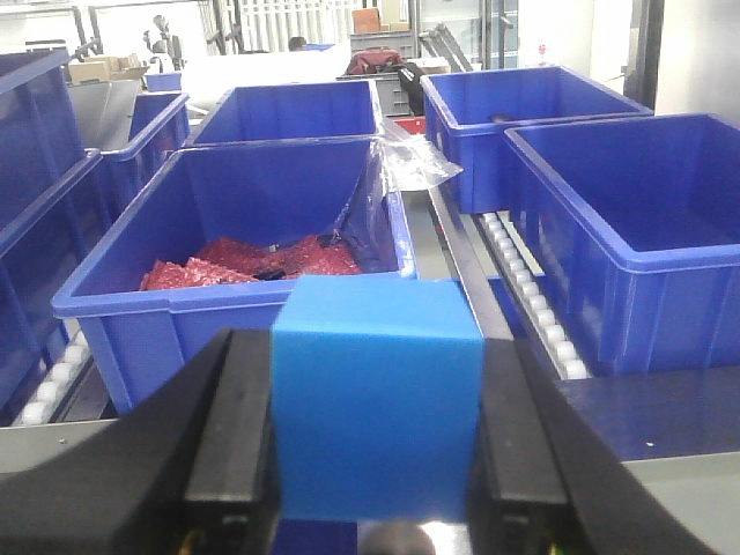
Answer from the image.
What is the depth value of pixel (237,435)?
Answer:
The z-distance from the camera to pixel (237,435) is 8.6 cm.
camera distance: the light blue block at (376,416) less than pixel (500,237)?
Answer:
Yes
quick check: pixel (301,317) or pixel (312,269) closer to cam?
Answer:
Of pixel (301,317) and pixel (312,269), the shallower in depth is pixel (301,317).
